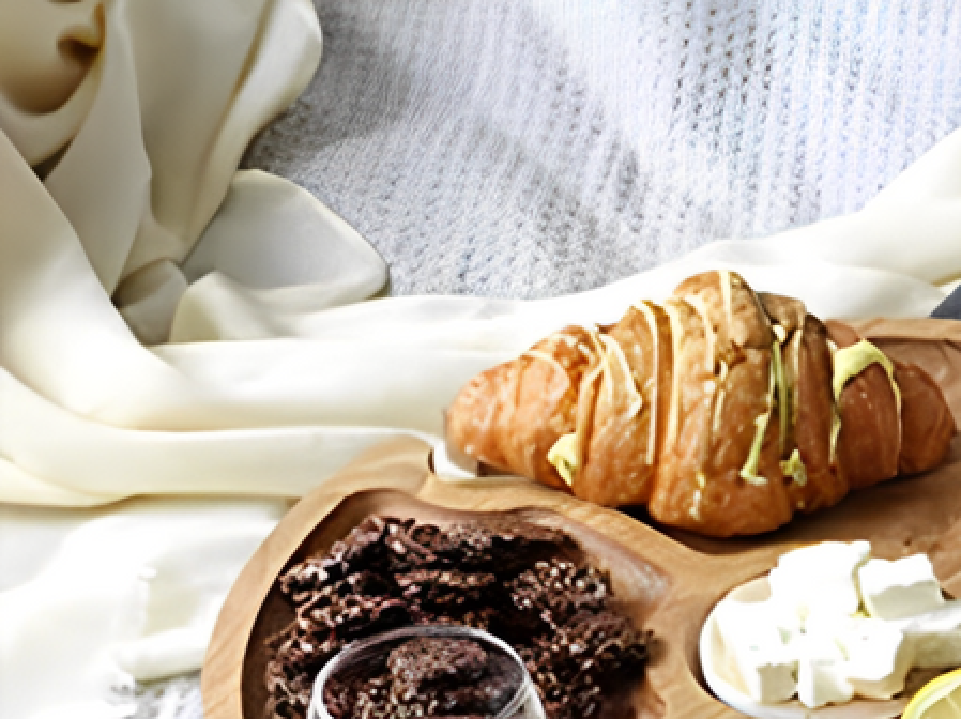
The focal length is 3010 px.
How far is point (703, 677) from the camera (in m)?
0.954
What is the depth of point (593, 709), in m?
0.930
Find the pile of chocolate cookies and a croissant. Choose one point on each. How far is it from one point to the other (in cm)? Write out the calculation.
Pile of chocolate cookies: pixel (459, 593), depth: about 94.7 cm
Croissant: pixel (707, 411), depth: about 99.6 cm
Gap in the image plane: about 9.8 cm
Depth gap = 99.6 - 94.7 = 4.9 cm
Total distance = sqrt(gap in the image plane^2 + depth gap^2) = sqrt(9.8^2 + 4.9^2) = 11.0 cm
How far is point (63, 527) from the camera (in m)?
1.297
